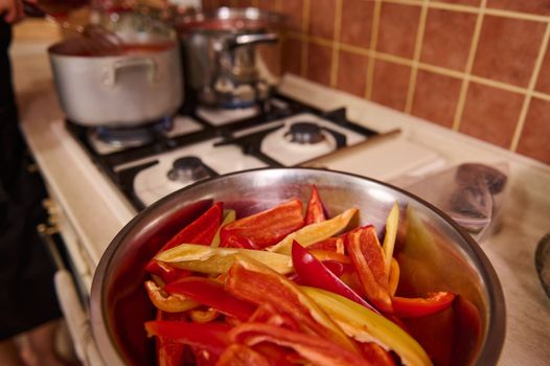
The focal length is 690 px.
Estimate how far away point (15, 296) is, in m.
1.530
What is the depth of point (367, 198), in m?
0.937
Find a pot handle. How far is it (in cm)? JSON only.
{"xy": [127, 65], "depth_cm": 121.4}
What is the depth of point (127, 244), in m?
0.859
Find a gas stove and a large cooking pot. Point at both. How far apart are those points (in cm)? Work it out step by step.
Gas stove: at (215, 144), depth: about 126.5 cm
Large cooking pot: at (118, 79), depth: about 122.7 cm
Offset in the image plane: about 20.5 cm
Depth offset = 126.5 - 122.7 = 3.8 cm
Total distance = sqrt(offset in the image plane^2 + depth offset^2) = sqrt(20.5^2 + 3.8^2) = 20.8 cm
